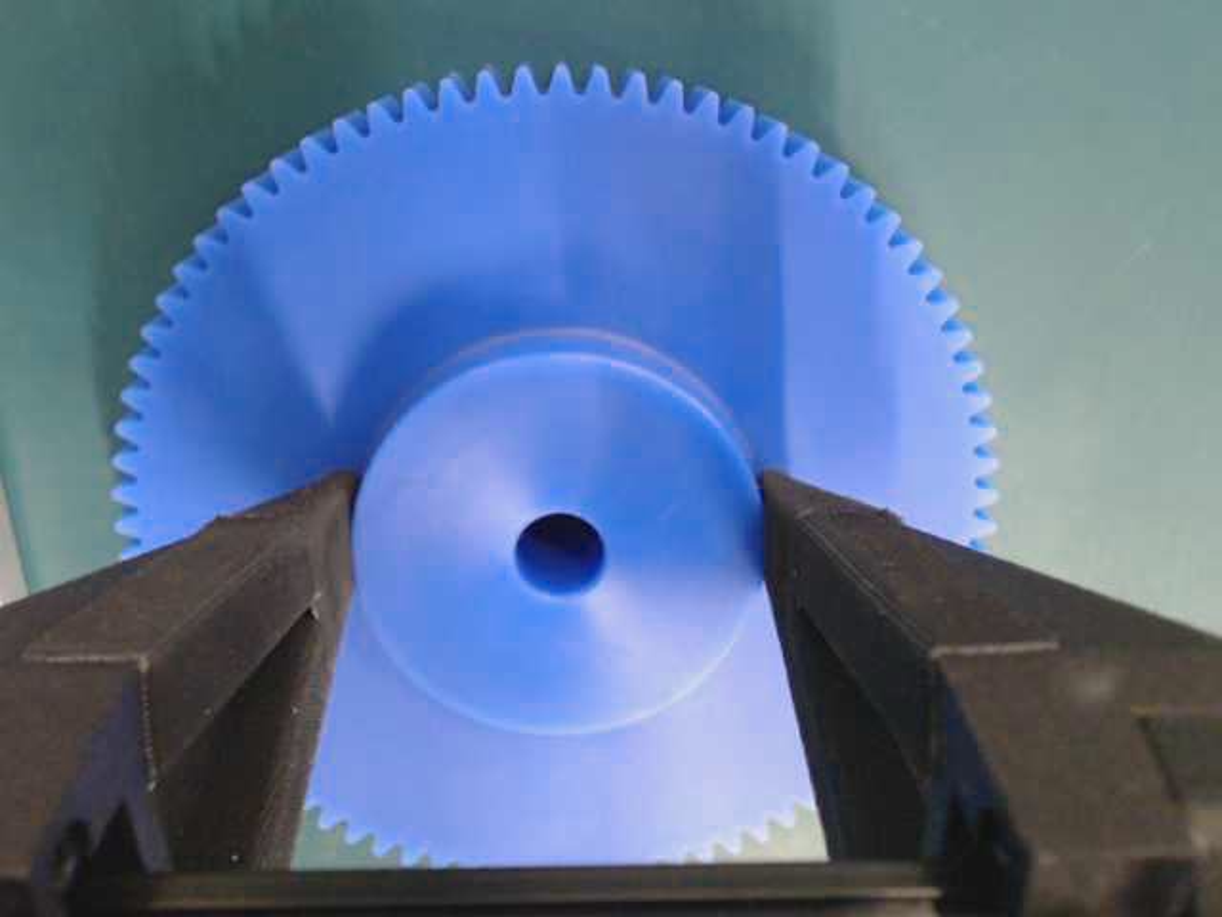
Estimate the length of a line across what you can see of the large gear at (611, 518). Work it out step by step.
Actual size ≈ 12.1 cm
Endpoints: (335, 127), (810, 801)
Apparent size = sqrt((810 - 335)^2 + (801 - 127)^2) = 825 px
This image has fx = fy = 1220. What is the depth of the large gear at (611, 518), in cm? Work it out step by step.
Distance = focal length * actual size / apparent size = 1220 * 12.1 / 825 = 17.9 cm
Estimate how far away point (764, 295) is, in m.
0.17
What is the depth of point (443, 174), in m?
0.16
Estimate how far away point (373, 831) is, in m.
0.19
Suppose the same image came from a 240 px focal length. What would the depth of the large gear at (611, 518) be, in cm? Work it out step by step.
Distance = focal length * actual size / apparent size = 240 * 12.1 / 825 = 3.5 cm
